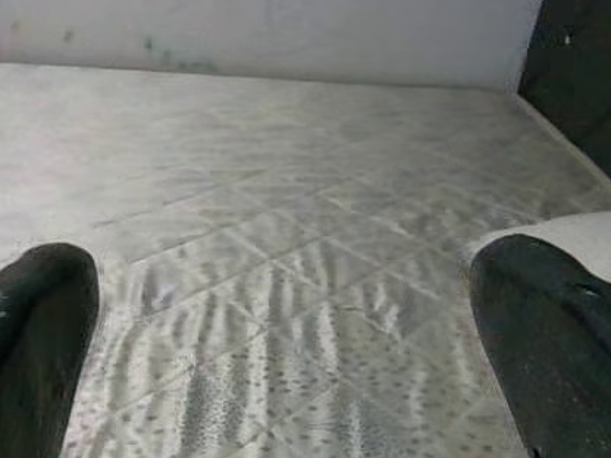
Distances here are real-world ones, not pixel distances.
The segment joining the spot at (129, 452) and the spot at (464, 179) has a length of 68.4 cm.
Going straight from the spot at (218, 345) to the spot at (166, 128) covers 56.4 cm.
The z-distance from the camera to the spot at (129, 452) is 47.6 cm.
